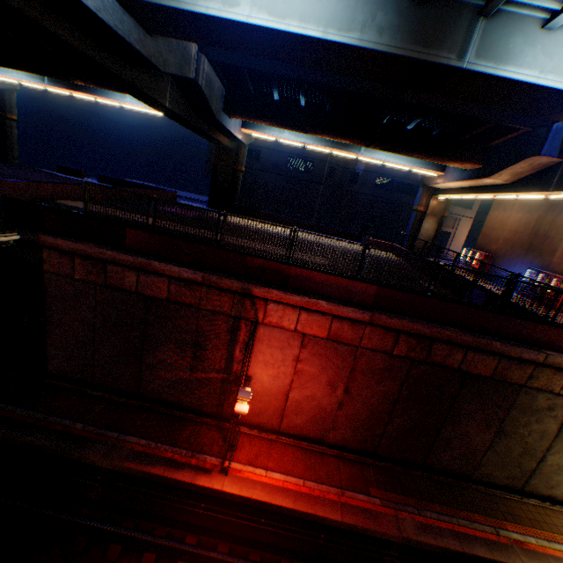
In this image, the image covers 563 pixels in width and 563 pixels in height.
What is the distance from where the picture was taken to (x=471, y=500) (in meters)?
10.8

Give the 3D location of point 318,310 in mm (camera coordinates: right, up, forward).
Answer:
(1329, -1048, 10008)

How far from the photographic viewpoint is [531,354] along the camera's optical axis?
9578mm

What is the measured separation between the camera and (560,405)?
10.2m

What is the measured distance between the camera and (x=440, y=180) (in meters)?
24.1

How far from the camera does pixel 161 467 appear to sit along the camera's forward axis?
373 inches

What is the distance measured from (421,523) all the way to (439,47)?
15.0 meters

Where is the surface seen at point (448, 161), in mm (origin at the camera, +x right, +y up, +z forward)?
(11372, 8191, 19203)

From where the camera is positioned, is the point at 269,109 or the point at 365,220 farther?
the point at 365,220

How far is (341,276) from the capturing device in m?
9.88

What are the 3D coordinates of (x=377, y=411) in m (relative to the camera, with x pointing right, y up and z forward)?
(3.76, -5.06, 10.98)

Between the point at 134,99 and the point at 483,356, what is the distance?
30652 millimetres

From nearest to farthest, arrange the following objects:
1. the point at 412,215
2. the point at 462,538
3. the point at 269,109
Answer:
the point at 462,538 < the point at 269,109 < the point at 412,215

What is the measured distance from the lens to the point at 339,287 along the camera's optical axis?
32.5 ft

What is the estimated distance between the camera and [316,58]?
9.39 m

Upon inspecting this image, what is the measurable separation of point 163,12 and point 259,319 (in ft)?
33.7

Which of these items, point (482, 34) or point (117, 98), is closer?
point (482, 34)

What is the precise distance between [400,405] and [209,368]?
755 centimetres

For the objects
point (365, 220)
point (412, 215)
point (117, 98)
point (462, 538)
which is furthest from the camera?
point (365, 220)

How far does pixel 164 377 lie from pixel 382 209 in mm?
37491

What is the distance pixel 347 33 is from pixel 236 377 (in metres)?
11.9

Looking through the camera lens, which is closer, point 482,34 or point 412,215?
point 482,34

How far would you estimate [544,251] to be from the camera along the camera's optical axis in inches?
786
